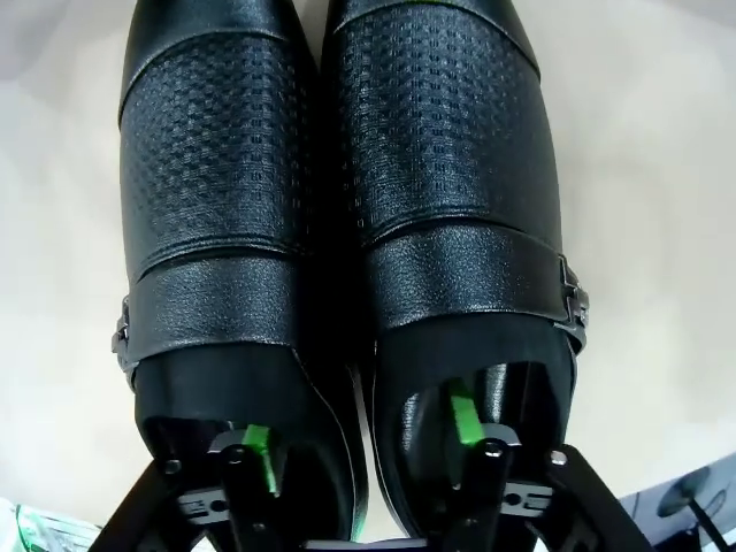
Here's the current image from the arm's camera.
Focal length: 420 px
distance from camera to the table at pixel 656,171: 174 mm
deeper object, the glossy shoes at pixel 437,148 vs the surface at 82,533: the surface at 82,533
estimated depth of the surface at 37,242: 173 mm
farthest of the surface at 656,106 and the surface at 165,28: the surface at 656,106
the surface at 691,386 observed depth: 220 mm
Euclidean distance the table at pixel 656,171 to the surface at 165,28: 229 mm
